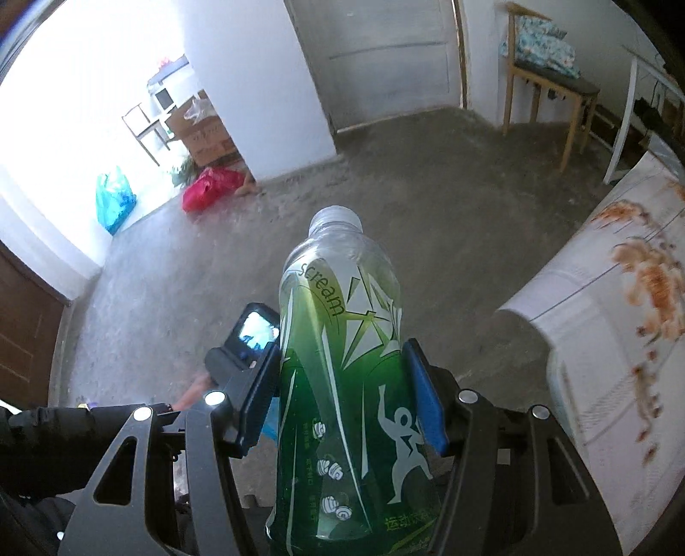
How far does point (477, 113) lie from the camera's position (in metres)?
1.098

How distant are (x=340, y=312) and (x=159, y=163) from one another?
265.9cm

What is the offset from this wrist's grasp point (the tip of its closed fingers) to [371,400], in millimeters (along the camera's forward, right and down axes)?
(-43, 10, 4)

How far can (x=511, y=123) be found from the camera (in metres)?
1.001

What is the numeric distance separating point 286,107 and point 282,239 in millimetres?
548

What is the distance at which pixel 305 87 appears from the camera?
2.596ft

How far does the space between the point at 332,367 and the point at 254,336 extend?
225 millimetres

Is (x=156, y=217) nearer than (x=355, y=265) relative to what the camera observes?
No

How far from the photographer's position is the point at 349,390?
0.088 metres

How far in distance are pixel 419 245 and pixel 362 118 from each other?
0.906 m

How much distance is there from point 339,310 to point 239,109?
106.2 cm

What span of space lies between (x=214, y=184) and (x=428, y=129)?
1.078 m

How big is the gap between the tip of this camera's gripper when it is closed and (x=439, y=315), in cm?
54.0

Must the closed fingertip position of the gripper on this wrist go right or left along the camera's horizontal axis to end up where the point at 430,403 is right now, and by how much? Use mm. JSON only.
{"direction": "right", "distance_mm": 29}

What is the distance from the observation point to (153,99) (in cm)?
132.6

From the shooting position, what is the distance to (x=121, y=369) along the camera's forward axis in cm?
75.9

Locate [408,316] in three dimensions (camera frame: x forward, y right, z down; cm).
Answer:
(63.0, 16.7, 7.4)

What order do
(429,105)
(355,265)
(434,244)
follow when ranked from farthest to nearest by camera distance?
(429,105)
(434,244)
(355,265)

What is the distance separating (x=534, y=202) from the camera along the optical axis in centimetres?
71.4

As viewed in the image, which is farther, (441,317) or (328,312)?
(441,317)

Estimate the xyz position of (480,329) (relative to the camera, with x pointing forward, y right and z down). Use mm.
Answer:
(564, 335, 105)

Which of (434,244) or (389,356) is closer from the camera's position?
(389,356)

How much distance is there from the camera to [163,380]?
27.28 inches

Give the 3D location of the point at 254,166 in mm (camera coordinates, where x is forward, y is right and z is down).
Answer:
(1040, -382, -533)

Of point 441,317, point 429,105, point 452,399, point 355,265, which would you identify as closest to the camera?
point 452,399

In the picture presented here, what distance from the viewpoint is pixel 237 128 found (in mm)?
871

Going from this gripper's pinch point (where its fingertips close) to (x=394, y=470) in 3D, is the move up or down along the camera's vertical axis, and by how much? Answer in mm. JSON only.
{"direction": "down", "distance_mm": 25}
